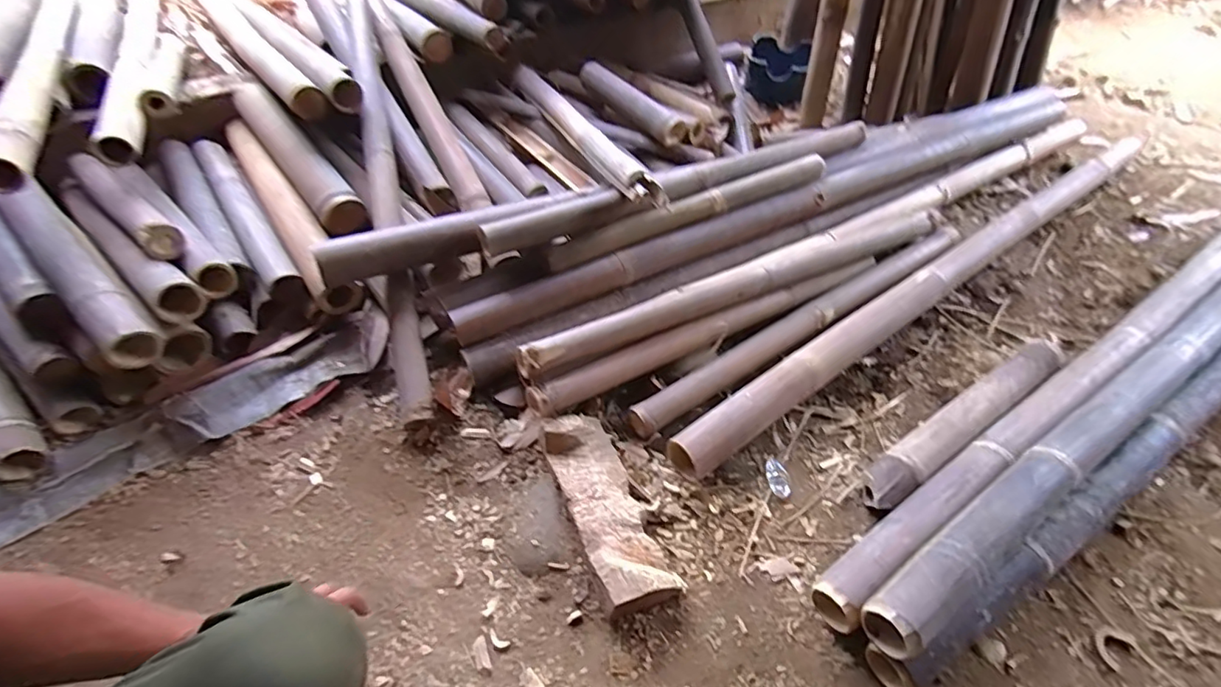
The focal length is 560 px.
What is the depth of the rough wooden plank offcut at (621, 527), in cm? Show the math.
Edges: (571, 415), (650, 606)
Physical span ≈ 29.5 cm
Apparent span = sqrt((650 - 571)^2 + (606 - 415)^2) = 207 px
Distance from the camera = focal length * physical span / apparent span = 560 * 29.5 / 207 = 79.8 cm
